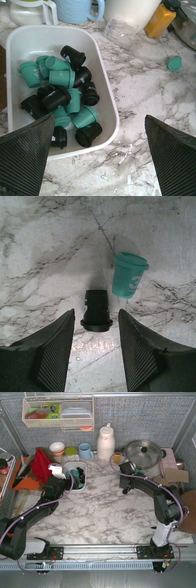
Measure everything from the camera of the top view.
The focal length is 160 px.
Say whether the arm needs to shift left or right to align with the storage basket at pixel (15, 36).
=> My answer: left.
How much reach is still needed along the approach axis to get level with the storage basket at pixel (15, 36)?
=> 18.1 centimeters ahead.
